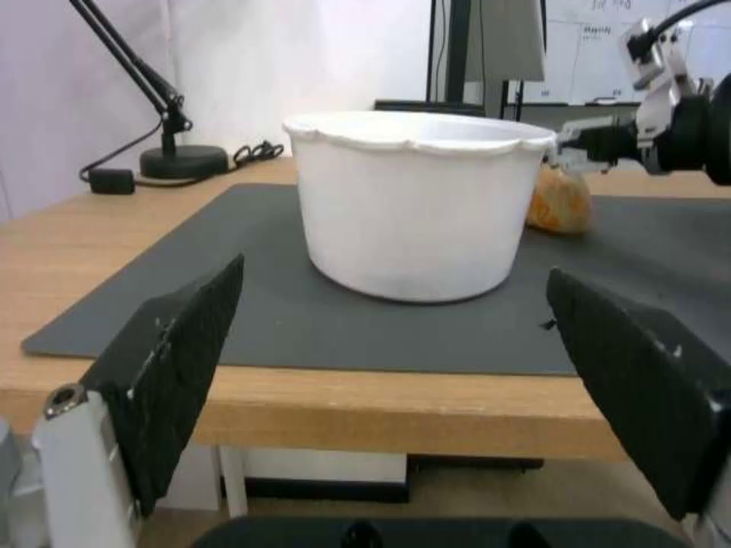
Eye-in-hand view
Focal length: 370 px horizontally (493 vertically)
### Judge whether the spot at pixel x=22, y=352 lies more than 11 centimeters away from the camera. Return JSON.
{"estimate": true}

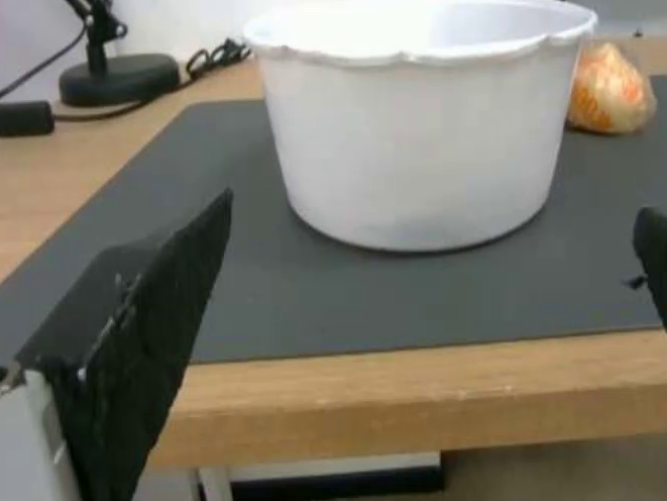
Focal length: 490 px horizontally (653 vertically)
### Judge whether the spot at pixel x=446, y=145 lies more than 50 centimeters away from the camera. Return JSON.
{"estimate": false}

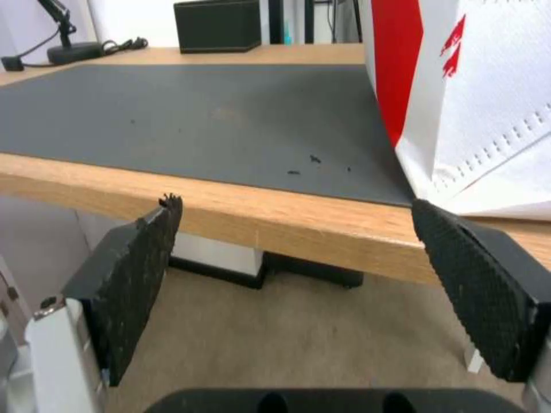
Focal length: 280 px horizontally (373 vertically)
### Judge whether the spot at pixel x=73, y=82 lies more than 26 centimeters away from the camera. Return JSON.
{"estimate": true}

